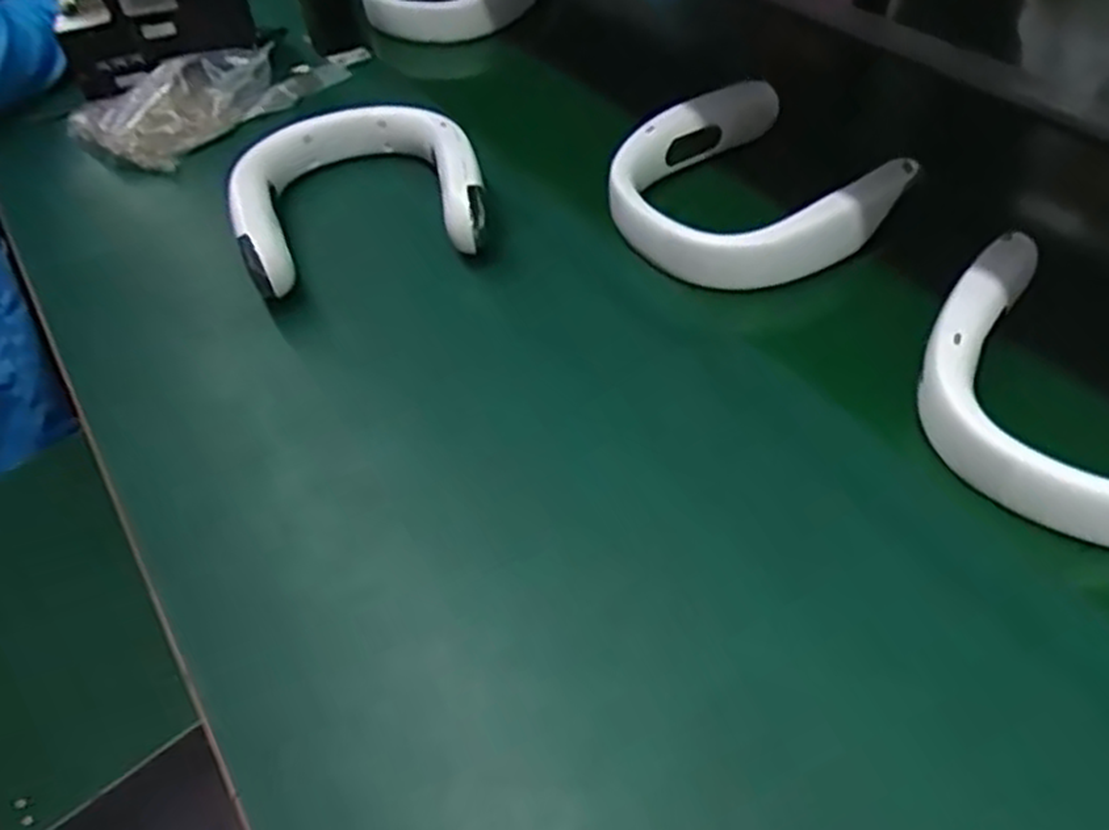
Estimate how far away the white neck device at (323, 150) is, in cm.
65.7
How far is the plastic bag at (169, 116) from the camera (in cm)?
77.4
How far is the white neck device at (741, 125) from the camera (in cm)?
65.2
